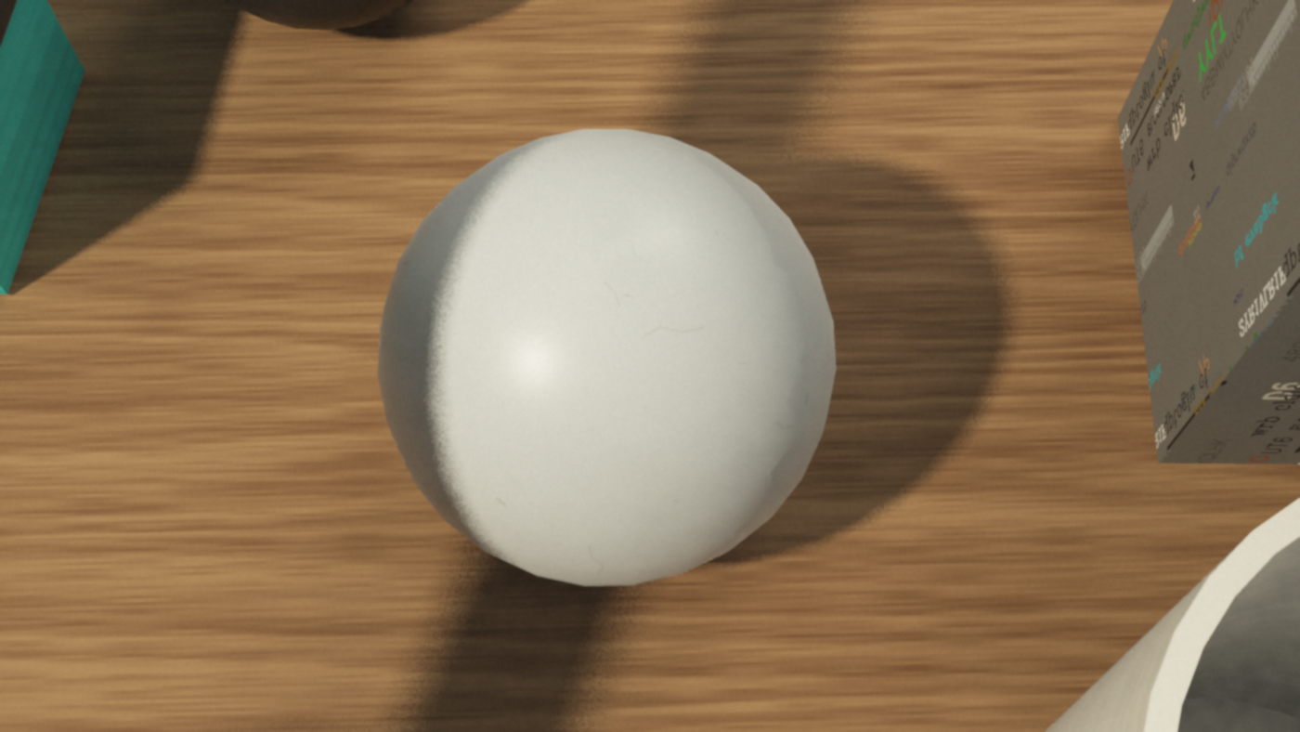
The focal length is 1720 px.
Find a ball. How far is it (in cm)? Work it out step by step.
Pixel: (606, 357)
Edge pixels: (382, 312), (829, 402)
Apparent size = sqrt((829 - 382)^2 + (402 - 312)^2) = 456 px
Actual size ≈ 6.4 cm
Distance from the camera = focal length * actual size / apparent size = 1720 * 6.4 / 456 = 24.1 cm
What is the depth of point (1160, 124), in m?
0.282
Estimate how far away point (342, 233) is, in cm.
29.9
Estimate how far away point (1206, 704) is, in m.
0.263
